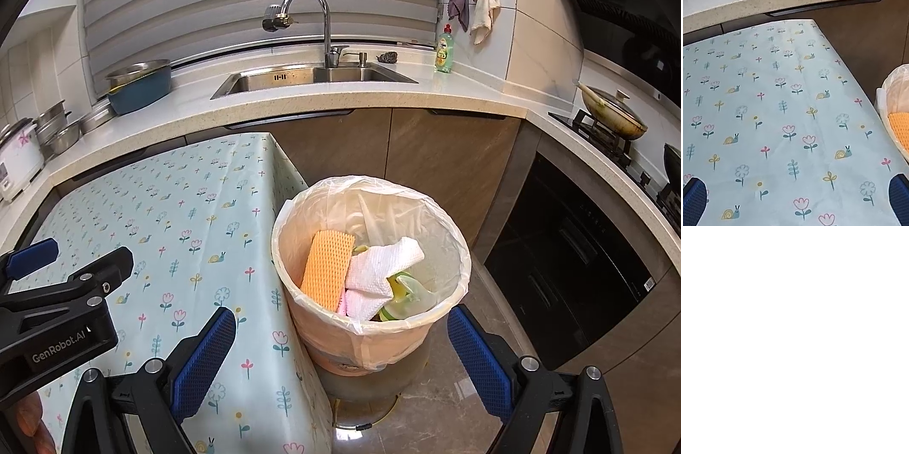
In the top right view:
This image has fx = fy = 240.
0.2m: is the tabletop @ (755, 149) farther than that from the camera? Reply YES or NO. YES
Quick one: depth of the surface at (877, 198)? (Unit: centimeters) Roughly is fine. Roughly 22cm.
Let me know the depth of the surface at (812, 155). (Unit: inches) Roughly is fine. I'd estimate 11in.
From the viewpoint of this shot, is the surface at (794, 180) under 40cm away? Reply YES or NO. YES
